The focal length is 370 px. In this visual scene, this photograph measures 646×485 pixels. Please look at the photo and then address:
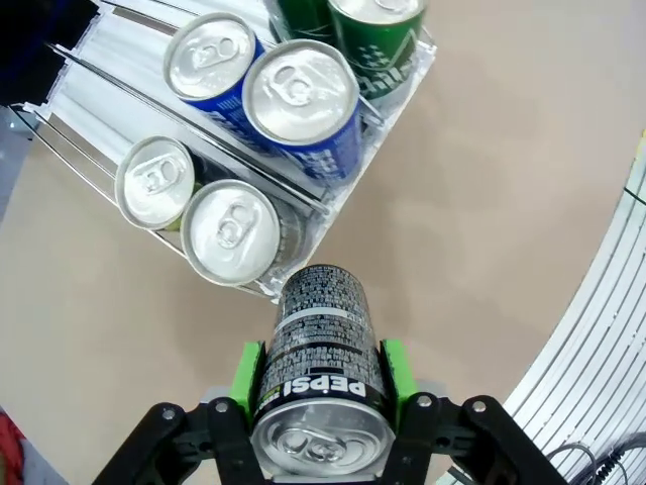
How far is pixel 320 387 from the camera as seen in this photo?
10.3cm

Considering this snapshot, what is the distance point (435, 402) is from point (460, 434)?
13 millimetres

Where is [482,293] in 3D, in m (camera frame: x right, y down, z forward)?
(0.133, 0.041, 0.284)

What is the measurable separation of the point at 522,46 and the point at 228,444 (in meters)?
0.370

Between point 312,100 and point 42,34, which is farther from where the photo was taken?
point 42,34

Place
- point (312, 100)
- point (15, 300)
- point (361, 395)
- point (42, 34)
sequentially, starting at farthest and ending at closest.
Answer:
point (15, 300), point (42, 34), point (312, 100), point (361, 395)

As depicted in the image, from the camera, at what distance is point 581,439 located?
0.394 m

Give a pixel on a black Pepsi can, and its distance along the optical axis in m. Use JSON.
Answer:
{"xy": [321, 334], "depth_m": 0.129}

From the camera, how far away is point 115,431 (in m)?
0.330

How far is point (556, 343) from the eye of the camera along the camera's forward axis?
39.9 cm

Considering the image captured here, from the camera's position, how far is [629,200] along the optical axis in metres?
0.382

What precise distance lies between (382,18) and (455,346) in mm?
253

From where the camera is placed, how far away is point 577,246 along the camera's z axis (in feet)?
0.893

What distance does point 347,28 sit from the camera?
0.531ft

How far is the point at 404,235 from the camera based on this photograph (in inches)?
11.40

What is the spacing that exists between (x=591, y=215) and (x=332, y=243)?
242 millimetres

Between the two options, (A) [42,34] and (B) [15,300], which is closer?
(A) [42,34]

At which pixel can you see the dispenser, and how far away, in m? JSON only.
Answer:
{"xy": [122, 71], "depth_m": 0.310}

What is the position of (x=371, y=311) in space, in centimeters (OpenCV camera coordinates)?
(3.9, 5.5, 29.5)
